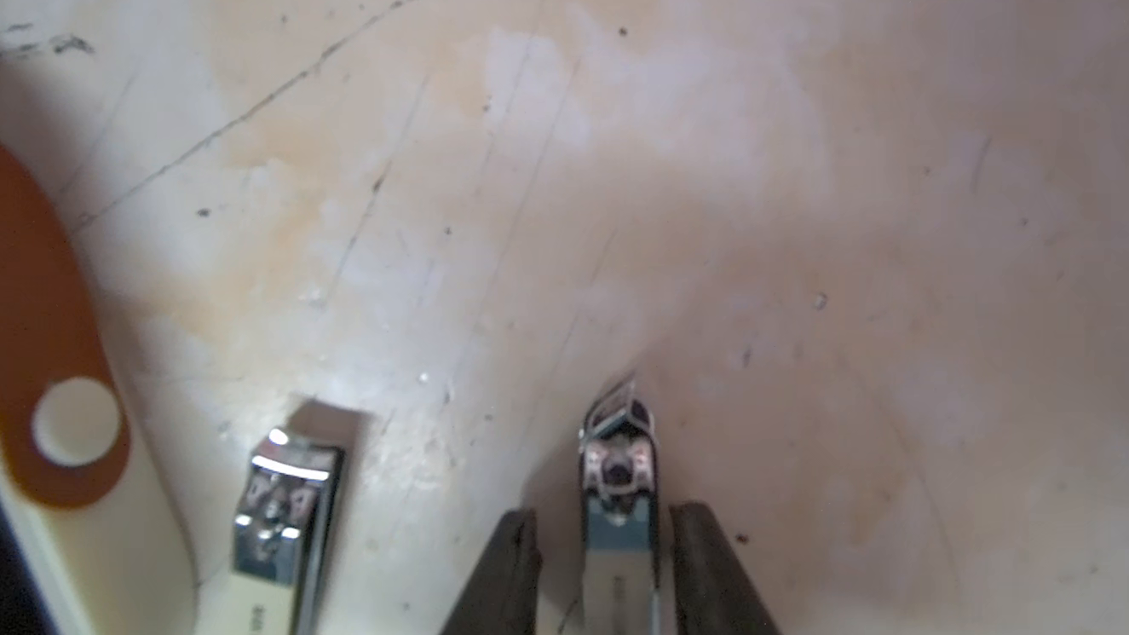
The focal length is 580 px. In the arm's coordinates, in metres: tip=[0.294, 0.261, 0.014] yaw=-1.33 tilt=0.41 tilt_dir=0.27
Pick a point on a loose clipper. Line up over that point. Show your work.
Loose clipper: pixel (619, 603)
Going straight down, the gripper lands at: (597, 562)
Gap right in the picture ≈ 0.003 m
Gap up in the picture ≈ -0.005 m
Picture right, in the arm's axes = (cos(yaw), sin(yaw)) = (cos(-1.33), sin(-1.33)) = (0.238, -0.971)
Picture up, in the arm's axes = (-sin(yaw), cos(yaw)) = (0.971, 0.238)
Move = gap right × picture right + gap up × picture up = 0.003 × (0.238, -0.971) + (-0.005) × (0.971, 0.238) = (-0.004, -0.004) m
Target = tip + move = (0.294, 0.261) + (-0.004, -0.004) = (0.290, 0.257) m
Length of the move = √((-0.004)² + (-0.004)²) = 0.006 m
Lined up to begin with (within 0.02 m)? 0.006 < 0.02, so yes
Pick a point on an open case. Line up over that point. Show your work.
Open case: pixel (147, 580)
Going straight down, the gripper lands at: (597, 562)
Gap right in the picture ≈ -0.071 m
Gap up in the picture ≈ -0.001 m
Picture right, in the arm's axes = (cos(yaw), sin(yaw)) = (cos(-1.33), sin(-1.33)) = (0.238, -0.971)
Picture up, in the arm's axes = (-sin(yaw), cos(yaw)) = (0.971, 0.238)
Move = gap right × picture right + gap up × picture up = -0.071 × (0.238, -0.971) + (-0.001) × (0.971, 0.238) = (-0.018, 0.069) m
Target = tip + move = (0.294, 0.261) + (-0.018, 0.069) = (0.276, 0.330) m
Length of the move = √((-0.018)² + 0.069²) = 0.071 m
Lined up to begin with (within 0.02 m)? 0.071 ≥ 0.02, so no
